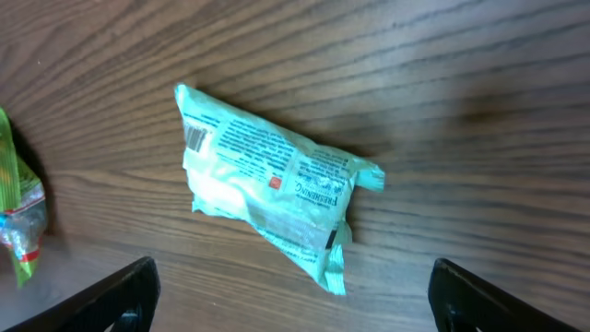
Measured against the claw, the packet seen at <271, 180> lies left.
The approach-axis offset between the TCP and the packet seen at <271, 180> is 2.3 inches.
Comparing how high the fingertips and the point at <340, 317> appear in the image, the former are higher.
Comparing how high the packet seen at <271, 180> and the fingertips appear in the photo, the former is higher.
